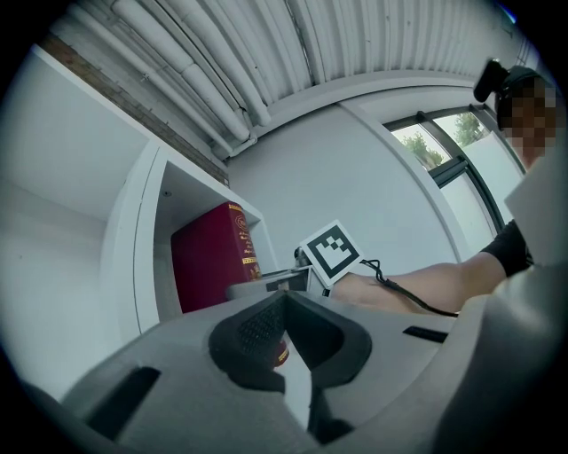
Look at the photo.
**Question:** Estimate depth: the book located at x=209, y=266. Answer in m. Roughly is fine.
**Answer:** About 0.20 m from the camera.

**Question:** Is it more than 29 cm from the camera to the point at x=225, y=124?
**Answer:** yes

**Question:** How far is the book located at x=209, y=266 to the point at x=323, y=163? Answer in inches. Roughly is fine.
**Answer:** approx 30 in

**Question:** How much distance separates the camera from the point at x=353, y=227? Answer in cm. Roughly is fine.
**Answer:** 59 cm or so.

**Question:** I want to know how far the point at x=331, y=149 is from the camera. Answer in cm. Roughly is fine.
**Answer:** Approximately 74 cm.

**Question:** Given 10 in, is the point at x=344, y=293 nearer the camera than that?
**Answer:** yes

